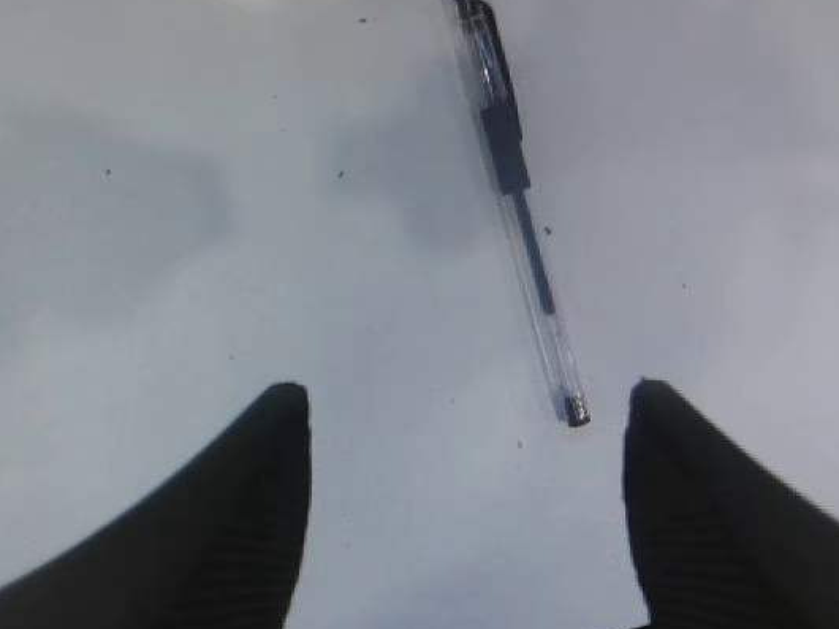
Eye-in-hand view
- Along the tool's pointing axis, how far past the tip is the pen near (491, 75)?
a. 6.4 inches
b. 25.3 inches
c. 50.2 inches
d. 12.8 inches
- a. 6.4 inches
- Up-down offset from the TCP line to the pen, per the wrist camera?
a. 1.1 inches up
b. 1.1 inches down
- a. 1.1 inches up
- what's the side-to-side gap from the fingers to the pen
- 0.4 inches to the right.
